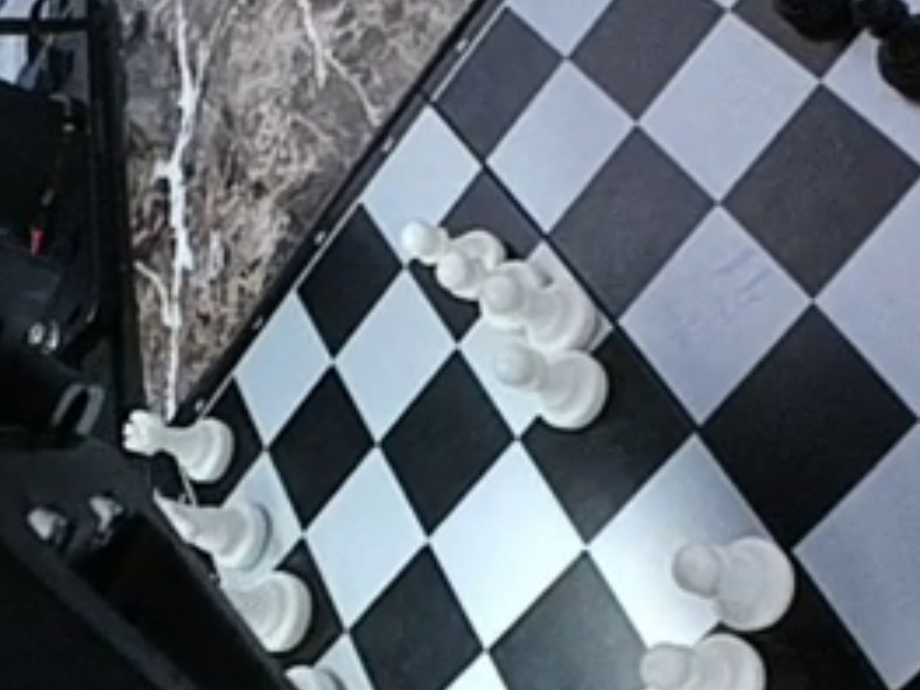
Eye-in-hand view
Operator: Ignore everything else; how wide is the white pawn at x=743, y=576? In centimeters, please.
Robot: 1.5 cm
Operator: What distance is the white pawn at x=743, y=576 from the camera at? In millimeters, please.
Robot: 190 mm
